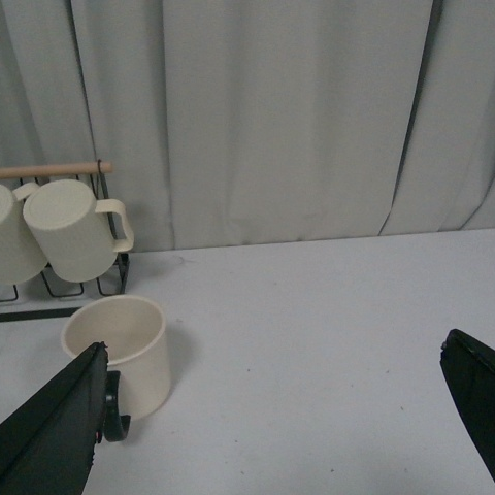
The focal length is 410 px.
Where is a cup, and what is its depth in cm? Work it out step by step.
Location: (128, 322)
Endpoints: (90, 303), (168, 392)
Apparent span = sqrt((168 - 90)^2 + (392 - 303)^2) = 118 px
Actual span: about 11.5 cm
Distance from the camera = focal length * actual span / apparent span = 410 * 11.5 / 118 = 40.0 cm
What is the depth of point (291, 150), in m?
0.553
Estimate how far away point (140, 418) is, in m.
0.387
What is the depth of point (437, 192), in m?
0.616
